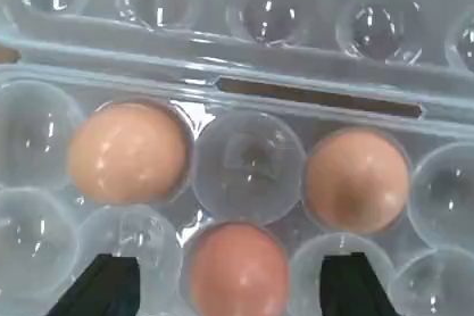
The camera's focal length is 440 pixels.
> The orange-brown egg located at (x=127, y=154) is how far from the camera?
16.7 cm
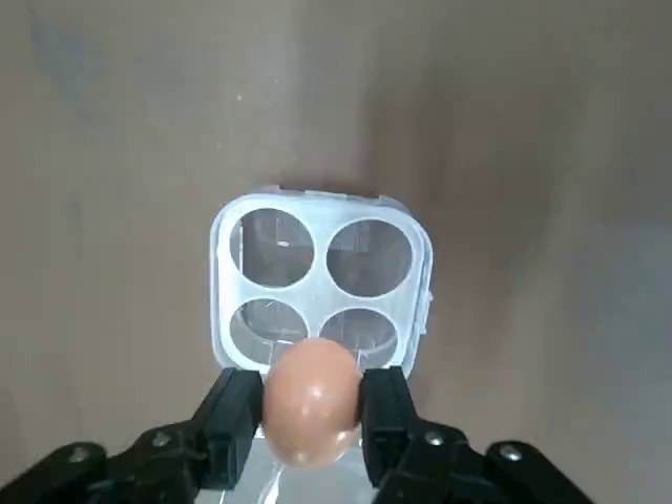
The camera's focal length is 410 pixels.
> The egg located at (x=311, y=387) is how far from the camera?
12.4 cm
